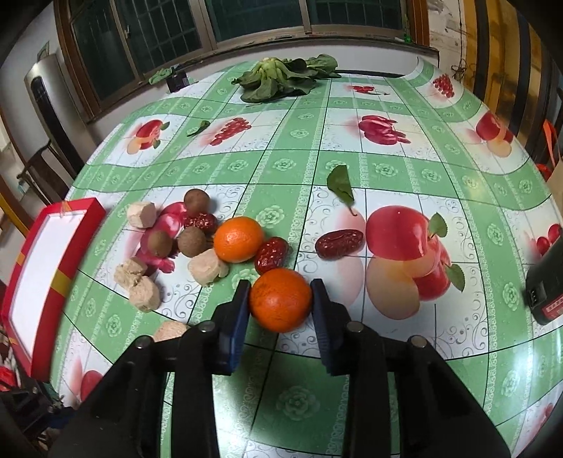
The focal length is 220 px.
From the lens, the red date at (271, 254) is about 12.9cm away.
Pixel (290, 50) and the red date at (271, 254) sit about 127.0cm from each other.
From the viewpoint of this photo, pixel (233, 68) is 42.3cm away.
